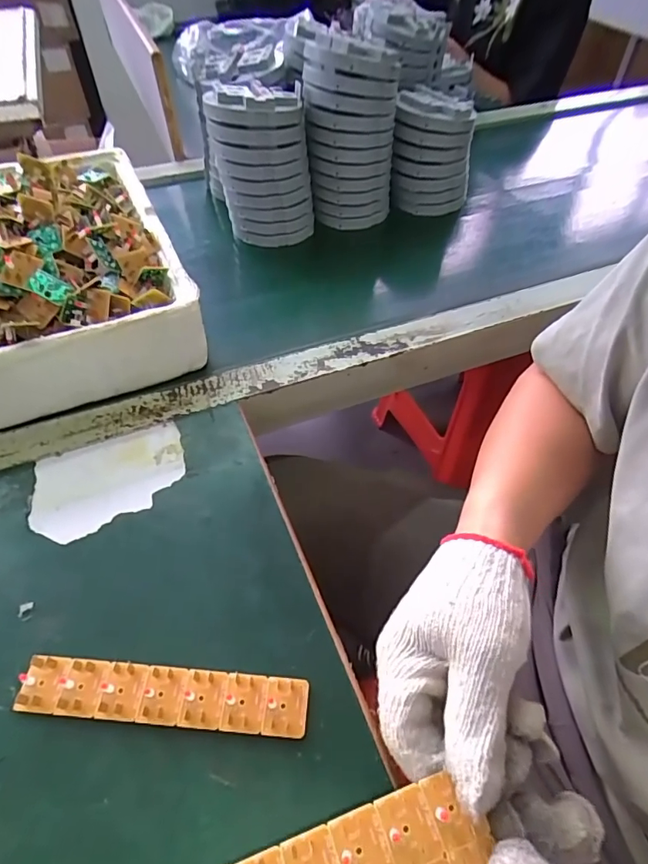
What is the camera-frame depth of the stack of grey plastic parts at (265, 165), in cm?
56.3
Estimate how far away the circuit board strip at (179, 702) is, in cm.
28.2
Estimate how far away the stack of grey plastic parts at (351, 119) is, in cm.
54.8
